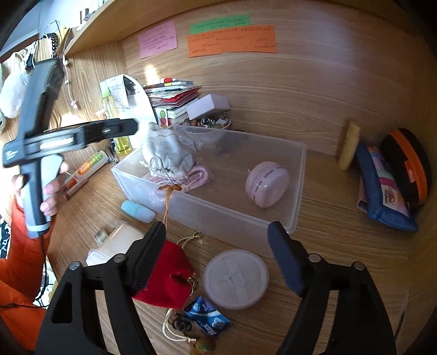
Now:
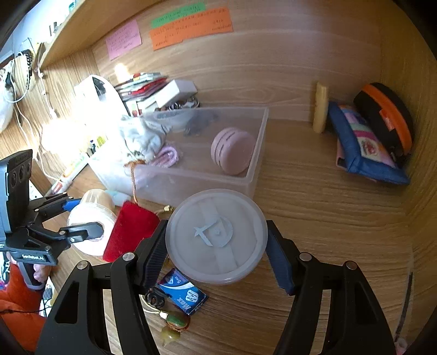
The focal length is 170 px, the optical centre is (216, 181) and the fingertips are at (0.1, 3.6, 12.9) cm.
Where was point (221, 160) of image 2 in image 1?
[257, 196]
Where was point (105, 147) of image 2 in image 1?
[132, 156]
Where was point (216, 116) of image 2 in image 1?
[247, 138]
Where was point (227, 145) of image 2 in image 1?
[266, 183]
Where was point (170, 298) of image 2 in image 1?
[196, 323]
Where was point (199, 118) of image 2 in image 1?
[231, 138]
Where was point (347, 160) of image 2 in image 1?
[369, 208]
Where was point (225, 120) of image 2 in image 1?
[259, 147]
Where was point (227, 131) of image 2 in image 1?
[265, 166]
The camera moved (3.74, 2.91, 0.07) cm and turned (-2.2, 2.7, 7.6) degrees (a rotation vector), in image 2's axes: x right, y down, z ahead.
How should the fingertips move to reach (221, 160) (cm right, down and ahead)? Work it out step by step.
Same point in image 1: (257, 196)
Lens distortion: small
Without the rotation = (257, 196) rotated by (2.2, -2.7, -7.6) degrees = (250, 184)
Shift in x = 250 - 221 = 29 px
Pixels from centre = 250 - 216 = 34 px
Depth = (focal length · move right - pixels from centre · move ahead) / shift = (170 · 3.74 - 34 · 0.07) / 29 = (635.8 - 2.38) / 29 = 633.42 / 29 = 21.8 cm
Right of the camera = (x - centre x) · depth / focal length = (221 - 216) · 21.8 / 170 = 0.6 cm
Down from the camera = (y - centre y) · depth / focal length = (160 - 181) · 21.8 / 170 = -2.7 cm
Offset = (right, down, depth) - fingertips = (0.6, -2.7, 21.8) - (0.1, 3.6, 12.9) = (0.5, -6.3, 8.9) cm
Would closing now pinch that exact spot? no
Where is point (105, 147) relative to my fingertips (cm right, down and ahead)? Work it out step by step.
Same point in image 1: (132, 156)
Lens distortion: too large to triangulate
Depth by eye ≈ 24.5 cm
Right of the camera ≈ -19.5 cm
Down from the camera ≈ -6.0 cm
Offset = (right, down, depth) - fingertips = (-19.5, -6.0, 24.5) - (0.1, 3.6, 12.9) = (-19.6, -9.6, 11.6) cm
Would closing now pinch that exact spot? no
